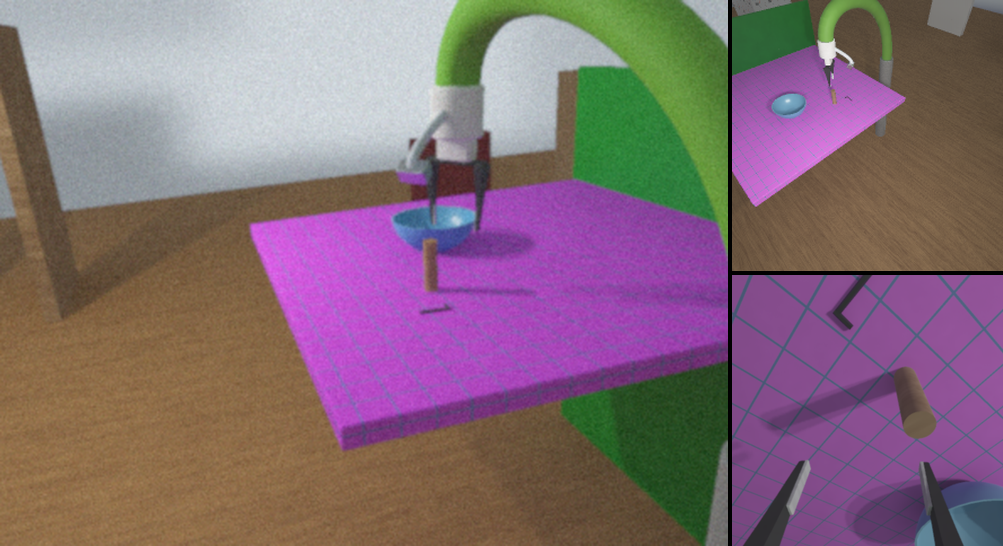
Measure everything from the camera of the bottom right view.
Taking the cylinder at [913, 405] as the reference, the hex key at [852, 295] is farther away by 0.030 metres.
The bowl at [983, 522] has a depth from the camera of 0.306 metres.
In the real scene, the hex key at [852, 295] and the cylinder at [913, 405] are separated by 0.098 metres, point to point.
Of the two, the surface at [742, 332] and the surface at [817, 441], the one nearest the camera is the surface at [742, 332].
